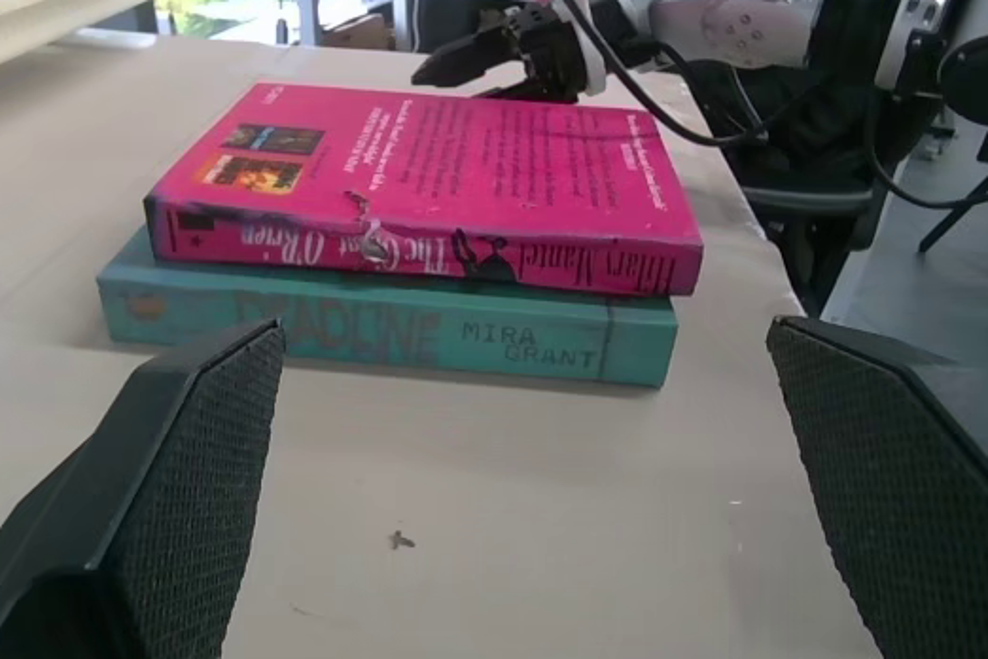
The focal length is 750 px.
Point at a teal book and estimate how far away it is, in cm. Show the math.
Location: (388, 334)
Endpoints: (97, 281), (675, 339)
Size in pixels = √((675 - 97)² + (339 - 281)²) = 581 px
Actual size ≈ 23.0 cm
Distance from the camera = focal length · actual size / size in pixels = 750 · 23.0 / 581 = 29.7 cm
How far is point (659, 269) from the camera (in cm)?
29.6
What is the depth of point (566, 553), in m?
0.230
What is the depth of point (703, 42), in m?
0.434
